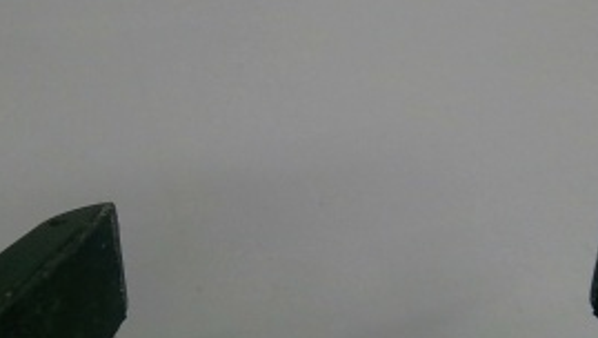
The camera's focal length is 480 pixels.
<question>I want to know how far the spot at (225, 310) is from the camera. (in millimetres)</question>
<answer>about 149 millimetres</answer>
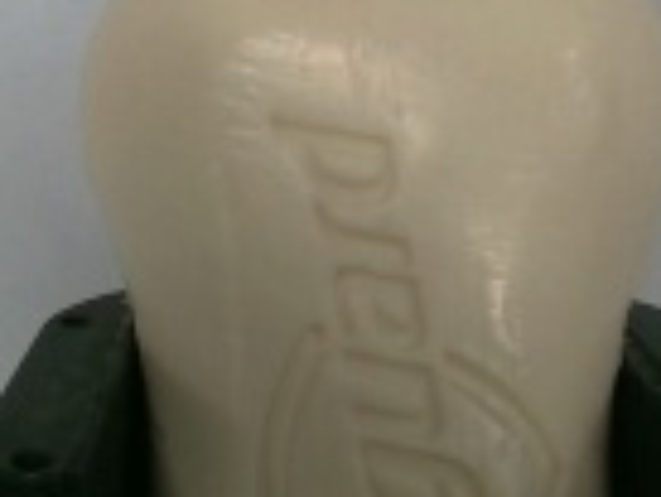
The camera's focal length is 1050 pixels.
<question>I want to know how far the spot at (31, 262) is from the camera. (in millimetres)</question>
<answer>about 109 millimetres</answer>
